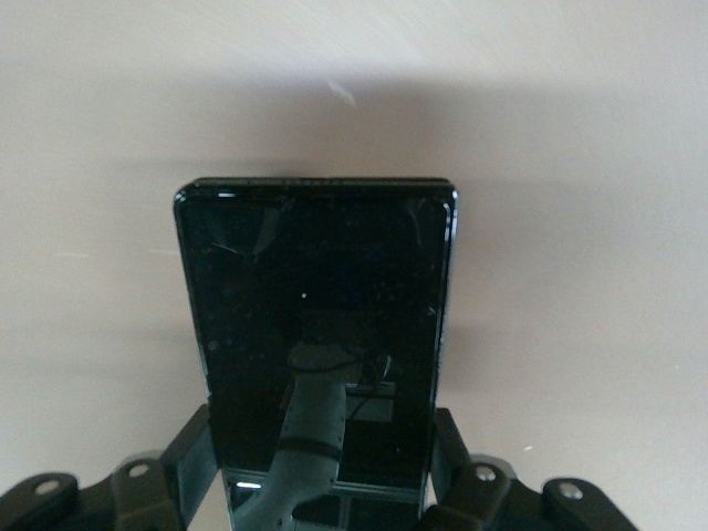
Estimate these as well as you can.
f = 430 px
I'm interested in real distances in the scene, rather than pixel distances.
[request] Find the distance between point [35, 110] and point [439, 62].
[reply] 13.5 centimeters.
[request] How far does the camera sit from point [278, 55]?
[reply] 13.5 centimeters.
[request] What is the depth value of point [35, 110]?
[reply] 14.3 centimeters.
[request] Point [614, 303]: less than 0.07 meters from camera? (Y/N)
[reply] N.
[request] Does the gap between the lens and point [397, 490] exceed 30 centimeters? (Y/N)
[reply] N.
